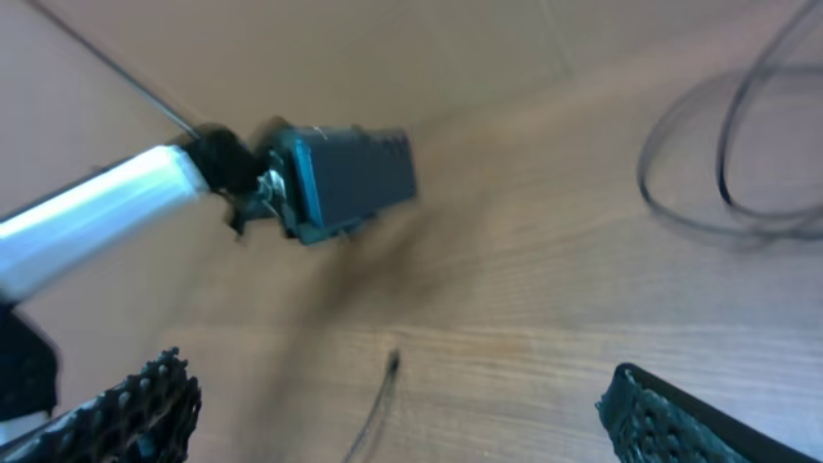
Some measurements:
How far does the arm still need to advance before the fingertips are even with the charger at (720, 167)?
~11 in
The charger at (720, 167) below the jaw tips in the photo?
no
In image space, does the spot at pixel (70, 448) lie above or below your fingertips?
below
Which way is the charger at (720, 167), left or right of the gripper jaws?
right
